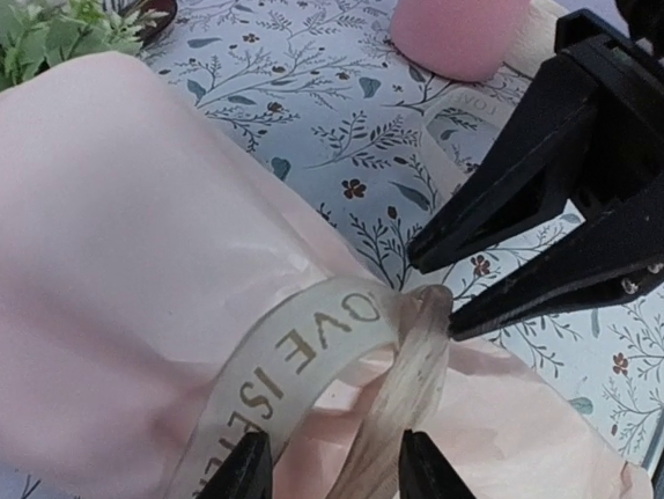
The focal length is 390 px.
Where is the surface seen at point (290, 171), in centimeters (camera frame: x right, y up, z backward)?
(-2.7, 5.0, -25.1)

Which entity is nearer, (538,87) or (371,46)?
(538,87)

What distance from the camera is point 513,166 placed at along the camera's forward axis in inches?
3.96

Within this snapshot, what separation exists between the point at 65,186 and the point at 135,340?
45 millimetres

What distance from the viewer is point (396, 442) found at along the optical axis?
99 millimetres

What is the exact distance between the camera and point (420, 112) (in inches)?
12.31

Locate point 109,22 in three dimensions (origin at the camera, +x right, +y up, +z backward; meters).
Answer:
(-0.134, 0.136, -0.185)

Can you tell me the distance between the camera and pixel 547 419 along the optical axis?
0.445ft

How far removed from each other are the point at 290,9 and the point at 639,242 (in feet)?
1.364

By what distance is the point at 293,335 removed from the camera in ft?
0.313

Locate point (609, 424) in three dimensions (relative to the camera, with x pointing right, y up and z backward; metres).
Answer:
(0.179, -0.113, -0.195)

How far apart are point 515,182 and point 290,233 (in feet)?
0.219

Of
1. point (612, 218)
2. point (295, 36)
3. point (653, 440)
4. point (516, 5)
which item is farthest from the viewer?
point (295, 36)

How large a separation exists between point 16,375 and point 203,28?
355 mm

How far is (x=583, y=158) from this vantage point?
0.117 m

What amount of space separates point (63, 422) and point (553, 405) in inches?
7.02

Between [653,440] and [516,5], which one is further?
[516,5]

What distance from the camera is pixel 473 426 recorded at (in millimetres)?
127

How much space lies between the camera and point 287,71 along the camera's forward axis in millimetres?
311

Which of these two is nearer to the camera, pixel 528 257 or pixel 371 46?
pixel 528 257

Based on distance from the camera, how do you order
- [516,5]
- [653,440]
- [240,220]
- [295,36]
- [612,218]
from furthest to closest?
1. [295,36]
2. [516,5]
3. [653,440]
4. [240,220]
5. [612,218]

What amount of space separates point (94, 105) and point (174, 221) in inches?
1.68

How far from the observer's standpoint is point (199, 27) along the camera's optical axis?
0.332m
